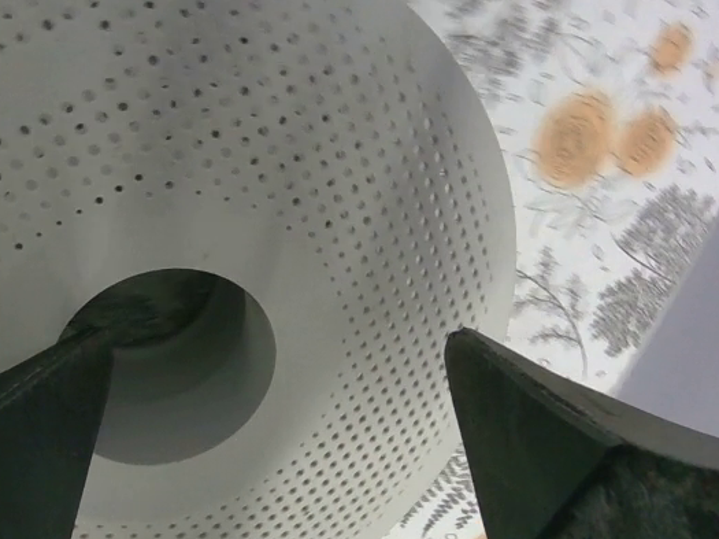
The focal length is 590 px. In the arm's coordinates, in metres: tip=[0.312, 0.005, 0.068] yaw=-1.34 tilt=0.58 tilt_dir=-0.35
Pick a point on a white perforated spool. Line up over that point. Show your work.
White perforated spool: pixel (22, 117)
Where the gripper would land: (273, 333)
Error right in the image ≈ -0.051 m
Error up in the image ≈ 0.057 m
Image right, in the arm's axes = (cos(yaw), sin(yaw)) = (cos(-1.34), sin(-1.34)) = (0.229, -0.973)
Image up, in the arm's axes = (-sin(yaw), cos(yaw)) = (0.973, 0.229)
Move = error right × image right + error up × image up = -0.051 × (0.229, -0.973) + 0.057 × (0.973, 0.229) = (0.044, 0.063) m
New position = tip + move = (0.312, 0.005) + (0.044, 0.063) = (0.356, 0.068) m
Length of the move = √(0.044² + 0.063²) = 0.077 m
Lined up before the move (within 0.02 m)? 0.077 ≥ 0.02, so no
